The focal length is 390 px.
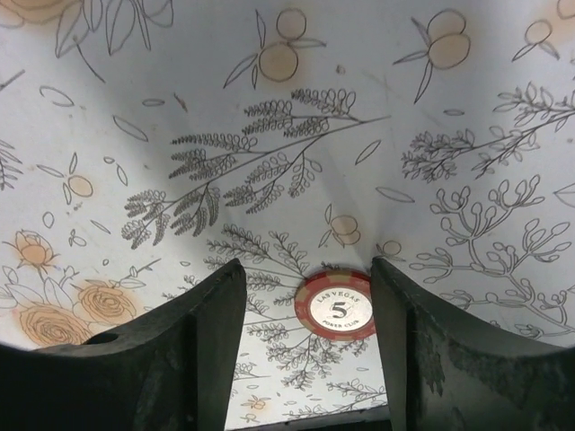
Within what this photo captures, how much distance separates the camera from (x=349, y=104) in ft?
0.38

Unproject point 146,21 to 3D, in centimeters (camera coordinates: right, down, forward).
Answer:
(-4.0, -5.5, 11.3)

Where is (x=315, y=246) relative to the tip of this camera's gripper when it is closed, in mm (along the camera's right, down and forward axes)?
(3, -8, 0)

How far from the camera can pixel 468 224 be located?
0.437ft

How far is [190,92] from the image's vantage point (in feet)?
0.40

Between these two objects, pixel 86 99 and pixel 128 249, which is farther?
pixel 128 249

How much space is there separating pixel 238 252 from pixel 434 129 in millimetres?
86

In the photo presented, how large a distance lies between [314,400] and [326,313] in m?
0.07

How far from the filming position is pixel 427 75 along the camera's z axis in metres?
0.11

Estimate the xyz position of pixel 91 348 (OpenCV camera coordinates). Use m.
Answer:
(-0.033, 0.023, 0.067)

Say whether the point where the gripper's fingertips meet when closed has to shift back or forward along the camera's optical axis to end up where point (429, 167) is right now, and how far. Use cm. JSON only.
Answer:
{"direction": "back", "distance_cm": 2.5}

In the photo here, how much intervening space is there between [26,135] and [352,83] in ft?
0.37

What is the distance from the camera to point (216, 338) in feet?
0.34

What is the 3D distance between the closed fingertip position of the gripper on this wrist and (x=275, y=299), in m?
0.03

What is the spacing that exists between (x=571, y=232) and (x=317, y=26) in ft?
0.36

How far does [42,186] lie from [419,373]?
147mm

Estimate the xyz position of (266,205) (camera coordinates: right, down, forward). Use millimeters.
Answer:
(-7, -4, 141)

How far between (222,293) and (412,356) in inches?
2.11

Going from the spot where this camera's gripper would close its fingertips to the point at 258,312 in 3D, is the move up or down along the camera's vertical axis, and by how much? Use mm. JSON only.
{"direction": "down", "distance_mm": 23}

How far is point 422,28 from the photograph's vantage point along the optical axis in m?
0.10

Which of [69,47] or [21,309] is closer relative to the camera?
[69,47]

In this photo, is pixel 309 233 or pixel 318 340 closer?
pixel 309 233

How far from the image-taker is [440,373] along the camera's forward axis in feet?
0.22

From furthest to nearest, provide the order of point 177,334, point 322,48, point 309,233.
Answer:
1. point 309,233
2. point 322,48
3. point 177,334

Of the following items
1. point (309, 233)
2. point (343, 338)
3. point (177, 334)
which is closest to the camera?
point (177, 334)

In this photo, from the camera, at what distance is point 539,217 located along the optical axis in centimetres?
12.7

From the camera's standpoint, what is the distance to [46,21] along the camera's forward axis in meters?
0.12
